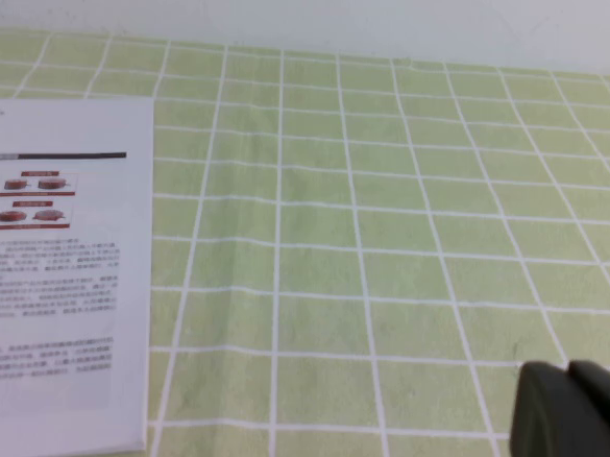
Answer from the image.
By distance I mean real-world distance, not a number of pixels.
Query: Judging from the image, how far is the point at [454, 318] from the point at [387, 294]?
Result: About 37 mm
Query: Give an estimate of the distance between the point at [366, 19] and the point at [601, 454].
Result: About 511 mm
Query: Tell me: the point at [387, 294] or the point at [601, 454], which is nearer the camera?
Result: The point at [601, 454]
Query: How far back is the point at [374, 118] relative to the point at [155, 415], as seen by the camera?
Result: About 216 mm
Query: Tell me how far into the scene the point at [50, 155] sits, measured from the camera.
Result: About 406 mm
Query: Quick one: the point at [366, 19] nearer the lens than the point at [454, 318]? Answer yes or no.
Result: No
Query: What is the distance between the point at [155, 415] and the point at [50, 155], measured point to point?
Result: About 208 mm
